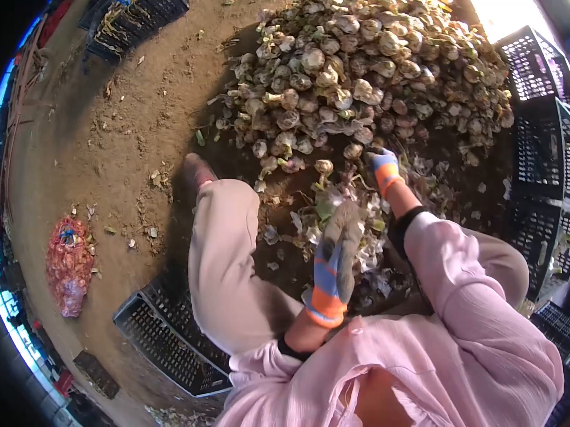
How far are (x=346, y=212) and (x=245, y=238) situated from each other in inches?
8.69

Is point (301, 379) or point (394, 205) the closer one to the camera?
point (301, 379)

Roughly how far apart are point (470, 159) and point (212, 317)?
31.07 inches

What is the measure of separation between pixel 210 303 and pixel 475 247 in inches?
15.19

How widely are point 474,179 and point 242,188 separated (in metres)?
0.74

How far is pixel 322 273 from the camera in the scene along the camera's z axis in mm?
249

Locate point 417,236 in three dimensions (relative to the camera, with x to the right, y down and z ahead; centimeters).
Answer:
(21.1, 3.8, 30.1)

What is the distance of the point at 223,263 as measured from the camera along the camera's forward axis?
0.32 meters

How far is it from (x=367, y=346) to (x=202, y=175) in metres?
0.55

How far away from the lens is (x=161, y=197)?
67.0cm

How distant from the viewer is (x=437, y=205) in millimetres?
556

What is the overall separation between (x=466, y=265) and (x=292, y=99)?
45.8cm

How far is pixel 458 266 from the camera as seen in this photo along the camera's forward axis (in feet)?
0.72

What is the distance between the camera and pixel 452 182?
55.2 cm

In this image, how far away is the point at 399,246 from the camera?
0.36m

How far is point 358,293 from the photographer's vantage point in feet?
2.17

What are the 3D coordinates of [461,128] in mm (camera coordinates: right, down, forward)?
(536, -266, 469)

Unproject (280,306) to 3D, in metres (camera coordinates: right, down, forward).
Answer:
(-0.010, 0.153, 0.337)

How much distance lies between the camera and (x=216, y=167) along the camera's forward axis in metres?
0.64
